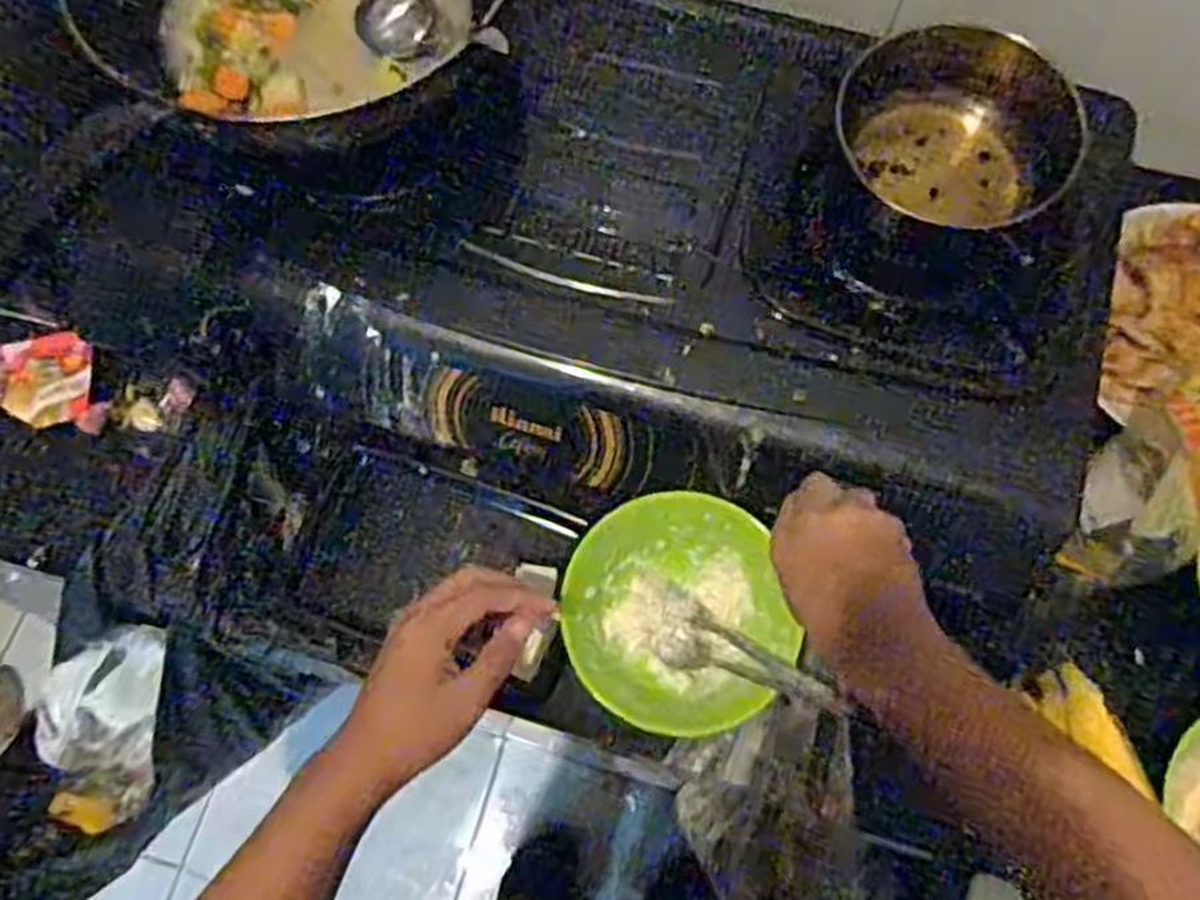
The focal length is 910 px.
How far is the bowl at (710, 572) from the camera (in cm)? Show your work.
Opposite edges: (680, 491), (680, 738)
Actual size: about 16.4 cm
Size in the image = 738 - 491 = 247 px
Depth = focal length * actual size / size in the image = 910 * 16.4 / 247 = 60.4 cm
